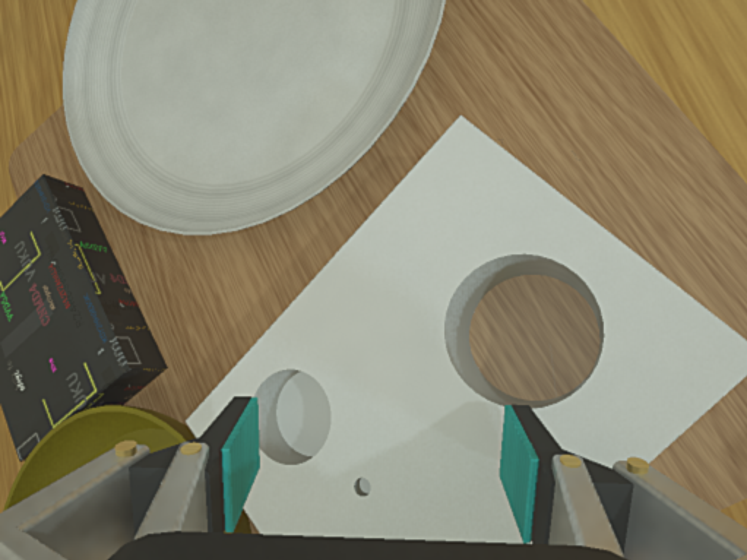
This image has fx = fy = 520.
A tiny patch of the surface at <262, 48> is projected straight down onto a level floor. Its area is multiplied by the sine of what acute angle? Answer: 90 degrees
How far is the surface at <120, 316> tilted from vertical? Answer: 0 degrees
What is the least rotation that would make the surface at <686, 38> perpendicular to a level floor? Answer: 90 degrees
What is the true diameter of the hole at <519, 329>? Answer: 4.9 cm
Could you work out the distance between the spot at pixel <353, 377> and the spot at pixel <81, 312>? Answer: 15.8 cm
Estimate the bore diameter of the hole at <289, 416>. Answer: 3.4 cm
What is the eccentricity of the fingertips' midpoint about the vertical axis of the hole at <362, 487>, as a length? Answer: 2.5 cm
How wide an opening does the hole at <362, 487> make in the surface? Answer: 0.6 cm
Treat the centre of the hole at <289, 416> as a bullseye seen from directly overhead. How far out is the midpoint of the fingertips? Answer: 4.4 cm
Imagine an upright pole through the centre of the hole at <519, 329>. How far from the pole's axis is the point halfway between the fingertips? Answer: 5.1 cm
